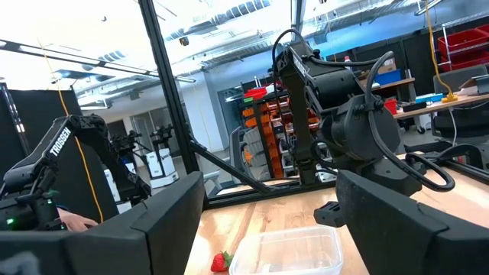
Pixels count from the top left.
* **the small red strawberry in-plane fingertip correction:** 5.5 cm left, 32.8 cm down
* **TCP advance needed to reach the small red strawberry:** 25.7 cm
